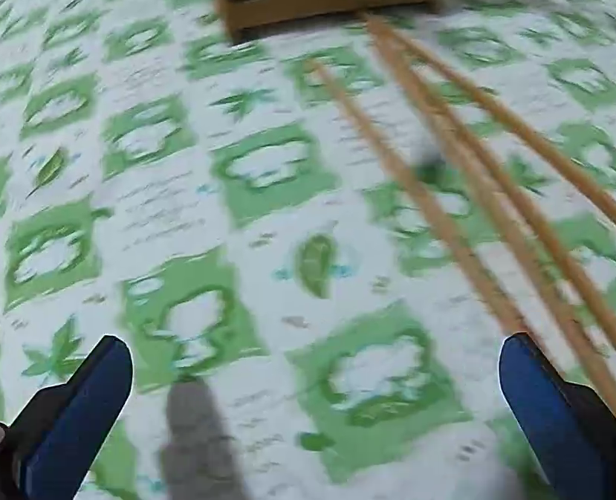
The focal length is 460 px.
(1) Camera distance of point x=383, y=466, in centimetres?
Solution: 11.5
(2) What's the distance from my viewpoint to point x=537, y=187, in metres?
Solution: 0.170
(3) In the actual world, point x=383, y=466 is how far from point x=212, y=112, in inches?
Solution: 6.4
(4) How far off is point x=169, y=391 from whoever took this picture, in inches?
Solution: 5.1
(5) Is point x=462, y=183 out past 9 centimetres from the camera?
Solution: Yes.
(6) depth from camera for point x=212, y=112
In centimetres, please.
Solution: 20.0
